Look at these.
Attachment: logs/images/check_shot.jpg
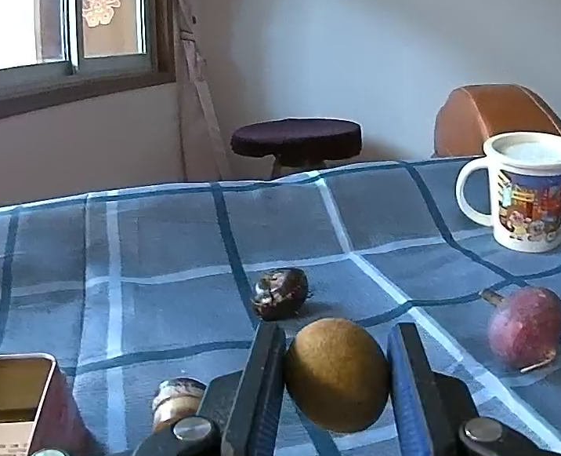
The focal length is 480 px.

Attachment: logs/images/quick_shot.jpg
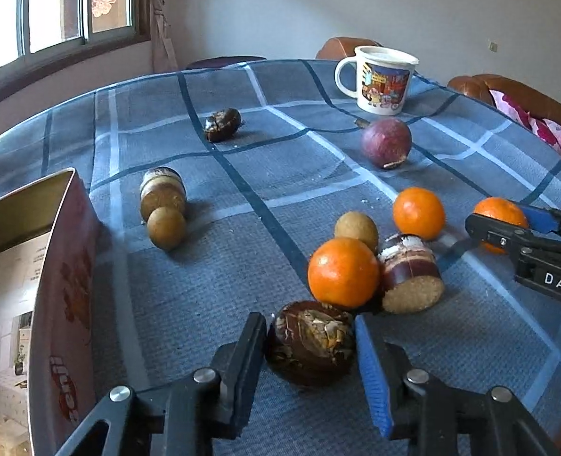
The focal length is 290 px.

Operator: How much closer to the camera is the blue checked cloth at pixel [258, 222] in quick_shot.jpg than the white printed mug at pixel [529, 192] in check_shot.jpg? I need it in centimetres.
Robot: 19.5 cm
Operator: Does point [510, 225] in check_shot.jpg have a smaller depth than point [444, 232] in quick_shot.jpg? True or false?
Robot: false
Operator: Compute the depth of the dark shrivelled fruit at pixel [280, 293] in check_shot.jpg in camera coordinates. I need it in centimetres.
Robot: 34.0 cm
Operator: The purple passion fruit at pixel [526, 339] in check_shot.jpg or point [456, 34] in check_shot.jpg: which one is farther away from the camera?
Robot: point [456, 34] in check_shot.jpg
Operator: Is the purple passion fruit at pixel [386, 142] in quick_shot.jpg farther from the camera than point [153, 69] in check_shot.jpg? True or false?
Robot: false
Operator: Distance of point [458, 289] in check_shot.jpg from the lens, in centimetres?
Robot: 36.1 cm
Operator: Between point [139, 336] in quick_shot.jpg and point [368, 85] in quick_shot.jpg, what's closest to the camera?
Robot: point [139, 336] in quick_shot.jpg
